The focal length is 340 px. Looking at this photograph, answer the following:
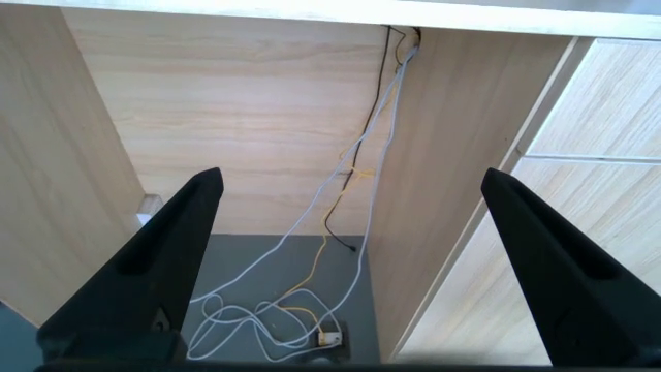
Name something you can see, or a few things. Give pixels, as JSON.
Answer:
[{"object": "floor cables", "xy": [269, 310]}]

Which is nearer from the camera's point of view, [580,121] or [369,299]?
[580,121]

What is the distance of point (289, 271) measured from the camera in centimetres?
114.9

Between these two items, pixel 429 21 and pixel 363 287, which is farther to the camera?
pixel 363 287

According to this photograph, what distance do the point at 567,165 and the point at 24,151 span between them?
2.845ft

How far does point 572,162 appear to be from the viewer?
0.377 m

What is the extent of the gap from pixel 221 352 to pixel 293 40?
0.878 m

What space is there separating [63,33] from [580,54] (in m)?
0.900

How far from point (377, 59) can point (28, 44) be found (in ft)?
2.251

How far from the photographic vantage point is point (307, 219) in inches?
46.85

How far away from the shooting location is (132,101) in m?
0.849

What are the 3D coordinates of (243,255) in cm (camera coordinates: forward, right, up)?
(117.6, -30.3, -20.9)

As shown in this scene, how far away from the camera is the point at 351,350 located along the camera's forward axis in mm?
1009

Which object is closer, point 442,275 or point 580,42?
point 580,42

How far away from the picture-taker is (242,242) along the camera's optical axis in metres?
1.207

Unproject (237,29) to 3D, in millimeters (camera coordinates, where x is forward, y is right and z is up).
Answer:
(739, -205, 359)

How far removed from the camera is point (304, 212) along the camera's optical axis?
1164mm

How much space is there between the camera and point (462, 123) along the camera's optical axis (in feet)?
1.718
